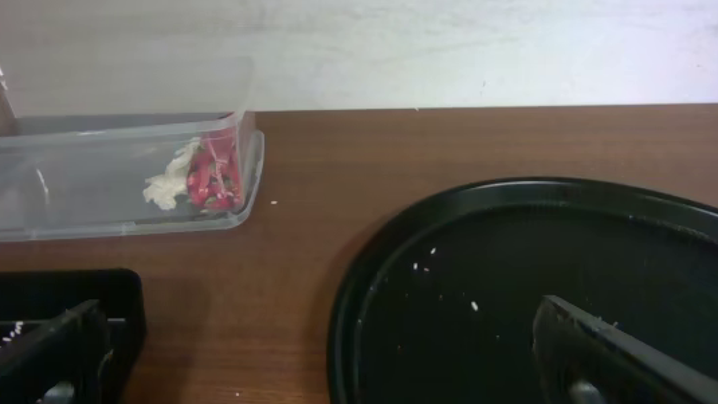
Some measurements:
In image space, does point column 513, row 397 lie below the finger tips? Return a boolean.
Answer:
True.
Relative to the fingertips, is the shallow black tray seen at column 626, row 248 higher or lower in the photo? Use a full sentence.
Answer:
In the photo, the shallow black tray seen at column 626, row 248 appears higher than the fingertips.
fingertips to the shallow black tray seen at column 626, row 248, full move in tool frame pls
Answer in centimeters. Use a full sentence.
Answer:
In the end effector's frame, the offset from the fingertips to the shallow black tray seen at column 626, row 248 is 24.2 cm right, 13.9 cm down and 21.3 cm forward.
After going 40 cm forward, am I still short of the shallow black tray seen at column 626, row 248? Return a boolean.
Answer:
False
